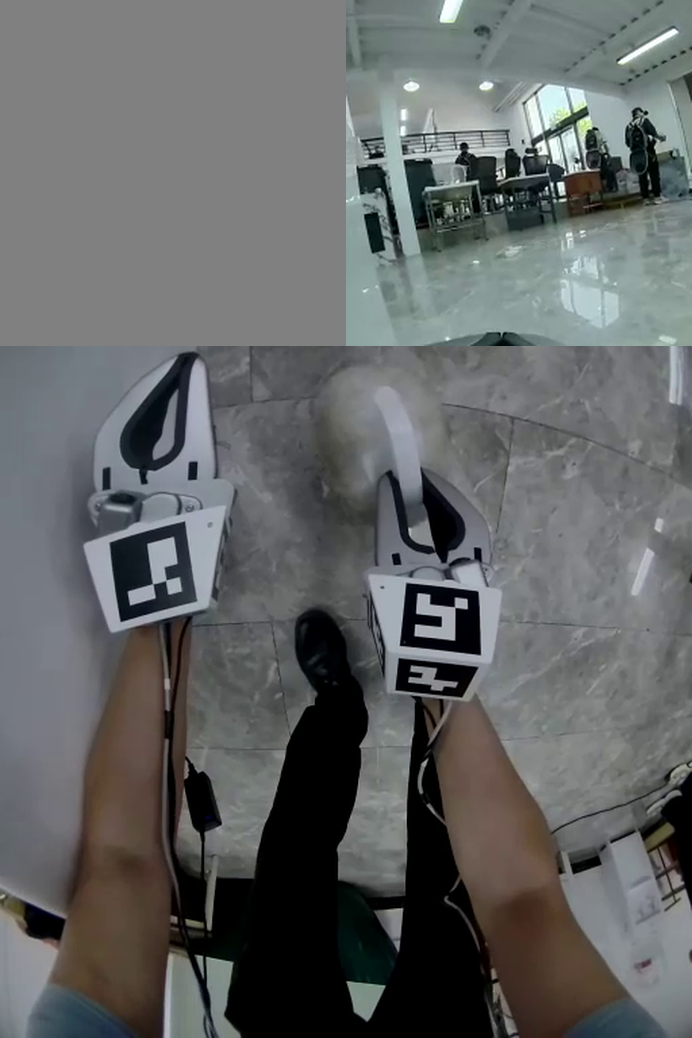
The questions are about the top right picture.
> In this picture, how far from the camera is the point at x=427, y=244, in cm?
Depth: 288.6 centimetres.
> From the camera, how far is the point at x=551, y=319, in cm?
It's roughly 62.1 centimetres from the lens.
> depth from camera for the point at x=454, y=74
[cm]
That's 368.6 centimetres.
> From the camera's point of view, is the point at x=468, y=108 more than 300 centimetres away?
yes
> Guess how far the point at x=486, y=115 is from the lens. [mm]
Its depth is about 5970 millimetres.
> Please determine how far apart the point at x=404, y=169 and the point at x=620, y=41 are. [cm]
approx 409.7 centimetres
